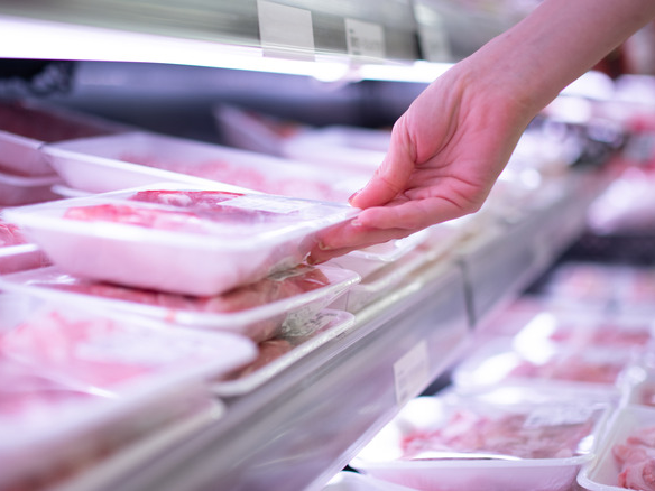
Of the packaged meat tray located at (202, 313) and the price tag on shelf located at (411, 373), the shallower in depth is the packaged meat tray.
Measured from the camera, the closer of the label sticker on package located at (266, 204) and the spot at (185, 409) is the spot at (185, 409).
The camera sees the spot at (467, 96) at a depth of 654 millimeters.
The camera is separated from the spot at (16, 153) by 728 millimeters.
